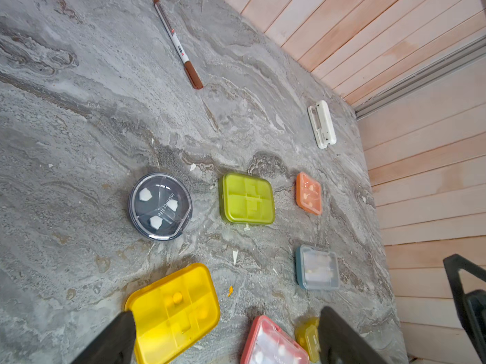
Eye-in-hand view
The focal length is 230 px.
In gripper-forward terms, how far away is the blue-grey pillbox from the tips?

Approximately 9.1 inches.

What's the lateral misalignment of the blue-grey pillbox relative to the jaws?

That's 6.1 inches to the right.

